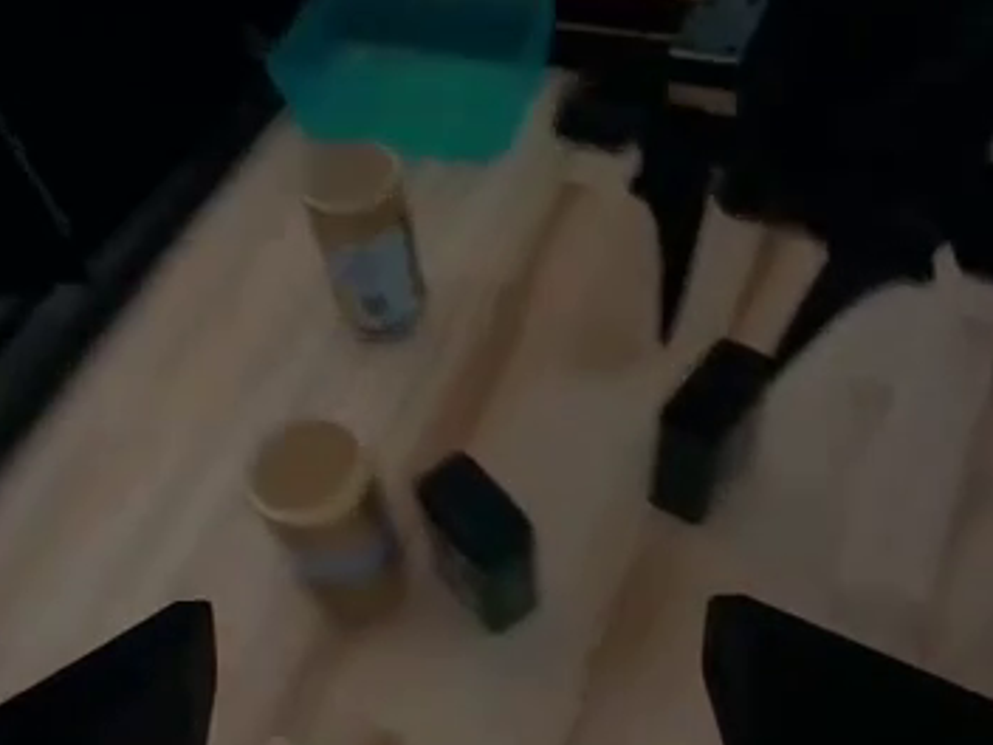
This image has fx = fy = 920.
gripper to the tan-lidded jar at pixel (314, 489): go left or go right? left
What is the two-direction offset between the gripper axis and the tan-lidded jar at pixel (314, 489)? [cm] 4 centimetres to the left; 8 centimetres down
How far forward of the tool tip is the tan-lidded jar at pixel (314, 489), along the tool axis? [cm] 28 centimetres
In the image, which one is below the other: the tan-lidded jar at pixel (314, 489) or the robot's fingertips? the robot's fingertips
